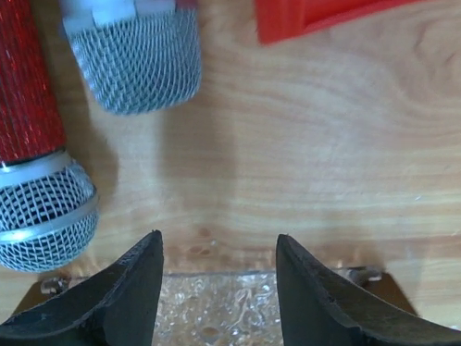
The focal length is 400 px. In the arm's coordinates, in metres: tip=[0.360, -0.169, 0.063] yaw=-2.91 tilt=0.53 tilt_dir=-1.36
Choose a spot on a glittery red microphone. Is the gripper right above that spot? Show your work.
Glittery red microphone: at (31, 201)
Going straight down, the gripper lands at: (217, 196)
Error right in the picture ~ -0.069 m
Error up in the picture ~ 0.014 m
Picture right, in the arm's axes = (cos(yaw), sin(yaw)) = (cos(-2.91), sin(-2.91)) = (-0.973, -0.230)
Picture up, in the arm's axes = (-sin(yaw), cos(yaw)) = (0.230, -0.973)
Move = error right * picture right + error up * picture up = -0.069 * (-0.973, -0.230) + 0.014 * (0.230, -0.973) = (0.070, 0.002) m
New position = tip + move = (0.360, -0.169) + (0.070, 0.002) = (0.430, -0.167) m
Distance to move = sqrt(0.070**2 + 0.002**2) = 0.070 m
Lined up (within 0.02 m)? 0.070 >= 0.02, so no
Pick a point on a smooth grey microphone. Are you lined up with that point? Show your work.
Smooth grey microphone: at (130, 7)
Going straight down, the gripper lands at: (217, 196)
Error right in the picture ~ -0.028 m
Error up in the picture ~ 0.079 m
Picture right, in the arm's axes = (cos(yaw), sin(yaw)) = (cos(-2.91), sin(-2.91)) = (-0.973, -0.230)
Picture up, in the arm's axes = (-sin(yaw), cos(yaw)) = (0.230, -0.973)
Move = error right * picture right + error up * picture up = -0.028 * (-0.973, -0.230) + 0.079 * (0.230, -0.973) = (0.045, -0.070) m
New position = tip + move = (0.360, -0.169) + (0.045, -0.070) = (0.405, -0.239) m
Distance to move = sqrt(0.045**2 + (-0.070)**2) = 0.083 m
Lined up (within 0.02 m)? 0.083 >= 0.02, so no
